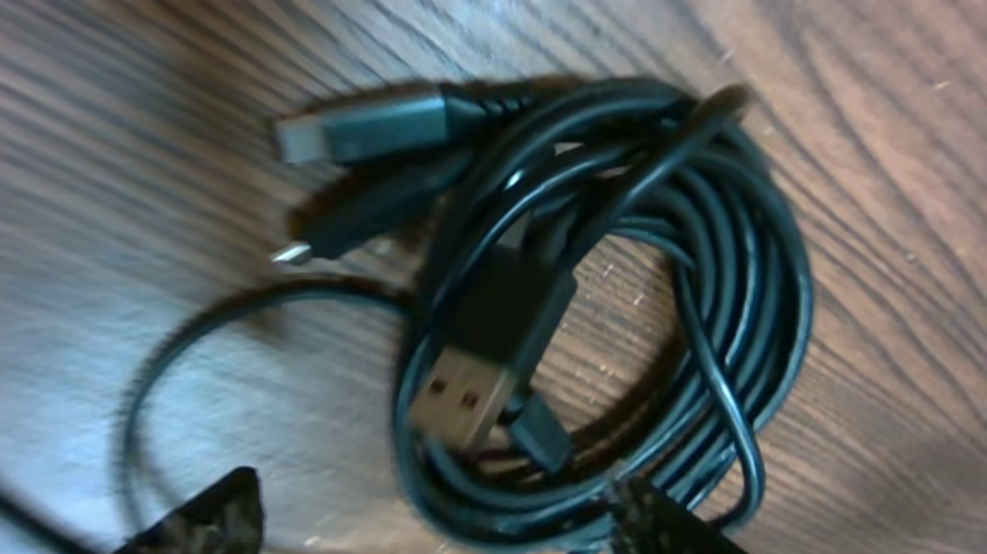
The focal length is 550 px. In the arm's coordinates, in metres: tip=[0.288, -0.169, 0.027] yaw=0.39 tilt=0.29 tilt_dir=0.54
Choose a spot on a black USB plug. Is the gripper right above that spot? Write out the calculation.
Black USB plug: pixel (518, 293)
Spot straight below the gripper: (404, 406)
Offset right in the image ≈ 0.020 m
Offset up in the image ≈ 0.030 m
Image right, in the arm's axes = (cos(yaw), sin(yaw)) = (cos(0.39), sin(0.39)) = (0.925, 0.380)
Image up, in the arm's axes = (-sin(yaw), cos(yaw)) = (-0.380, 0.925)
Move = offset right × image right + offset up × image up = 0.020 × (0.925, 0.380) + 0.030 × (-0.380, 0.925) = (0.007, 0.035) m
New position = tip + move = (0.288, -0.169) + (0.007, 0.035) = (0.295, -0.134) m
Length of the move = √(0.007² + 0.035²) = 0.036 m
Lined up (within 0.02 m)? 0.036 ≥ 0.02, so no
